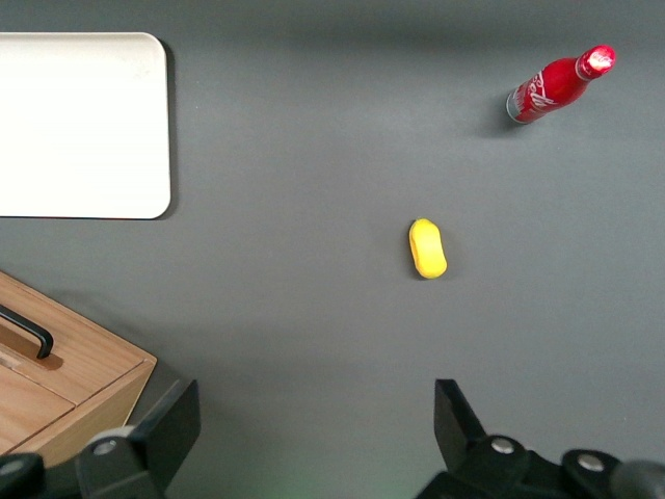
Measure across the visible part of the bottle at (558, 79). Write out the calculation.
Physical span ≈ 4.8 cm
Edge pixels: (549, 65), (573, 100)
Span in pixels = √((573 − 549)² + (100 − 65)²) = 42 px
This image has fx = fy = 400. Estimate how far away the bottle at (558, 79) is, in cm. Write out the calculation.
Distance from the camera = focal length × physical span ÷ span in pixels = 400 × 4.8 ÷ 42 = 45.7 cm
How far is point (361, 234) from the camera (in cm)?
59.1
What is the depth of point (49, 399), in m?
0.45
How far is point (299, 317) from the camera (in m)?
0.61
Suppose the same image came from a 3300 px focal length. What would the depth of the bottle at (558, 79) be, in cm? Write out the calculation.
Distance from the camera = focal length × physical span ÷ span in pixels = 3300 × 4.8 ÷ 42 = 377.1 cm
